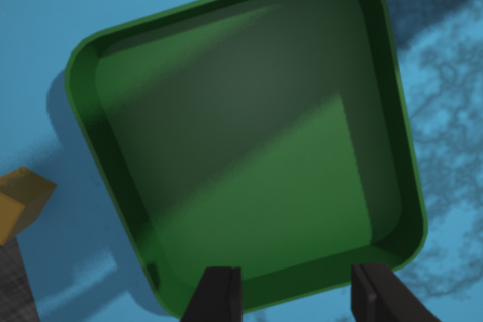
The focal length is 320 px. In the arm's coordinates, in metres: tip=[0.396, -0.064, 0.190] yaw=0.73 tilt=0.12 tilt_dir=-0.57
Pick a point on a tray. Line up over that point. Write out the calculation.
Tray: pixel (256, 136)
Going straight down, the gripper lands at: (268, 154)
Gap right in the picture ≈ -0.009 m
Gap up in the picture ≈ 0.014 m
Picture right, in the arm's axes = (cos(yaw), sin(yaw)) = (cos(0.73), sin(0.73)) = (0.745, 0.667)
Picture up, in the arm's axes = (-sin(yaw), cos(yaw)) = (-0.667, 0.745)
Move = gap right · picture right + gap up · picture up = -0.009 · (0.745, 0.667) + 0.014 · (-0.667, 0.745) = (-0.016, 0.004) m
Goal = tip + move = (0.396, -0.064) + (-0.016, 0.004) = (0.380, -0.060) m
Distance to move = √((-0.016)² + 0.004²) = 0.016 m
Already lined up (within 0.02 m)? 0.016 < 0.02, so yes
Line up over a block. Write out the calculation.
Block: pixel (21, 201)
Going straight down, the gripper lands at: (268, 154)
Gap right in the picture ≈ -0.166 m
Gap up in the picture ≈ -0.016 m
Picture right, in the arm's axes = (cos(yaw), sin(yaw)) = (cos(0.73), sin(0.73)) = (0.745, 0.667)
Picture up, in the arm's axes = (-sin(yaw), cos(yaw)) = (-0.667, 0.745)
Move = gap right · picture right + gap up · picture up = -0.166 · (0.745, 0.667) + (-0.016) · (-0.667, 0.745) = (-0.113, -0.123) m
Goal = tip + move = (0.396, -0.064) + (-0.113, -0.123) = (0.283, -0.187) m
Distance to move = √((-0.113)² + (-0.123)²) = 0.167 m
Already lined up (within 0.02 m)? 0.167 ≥ 0.02, so no
